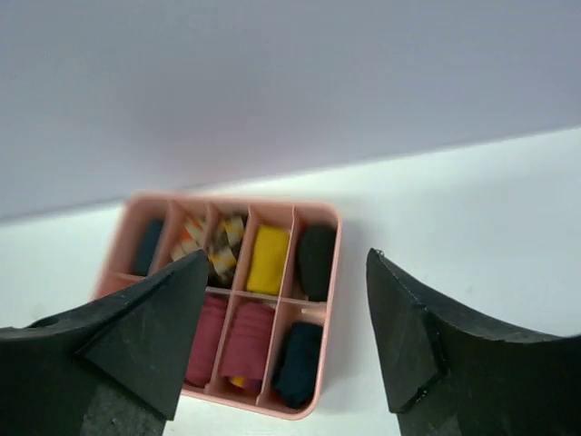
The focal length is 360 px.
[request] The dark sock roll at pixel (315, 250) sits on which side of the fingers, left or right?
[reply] From what I can see, right.
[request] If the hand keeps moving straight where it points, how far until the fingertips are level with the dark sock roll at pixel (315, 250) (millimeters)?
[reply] Something like 158 millimeters.
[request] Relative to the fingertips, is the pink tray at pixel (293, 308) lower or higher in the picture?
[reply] The pink tray at pixel (293, 308) is lower in the picture.
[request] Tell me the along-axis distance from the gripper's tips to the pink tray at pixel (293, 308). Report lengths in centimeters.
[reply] About 10.1 centimeters.
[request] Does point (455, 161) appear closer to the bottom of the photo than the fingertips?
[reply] No.
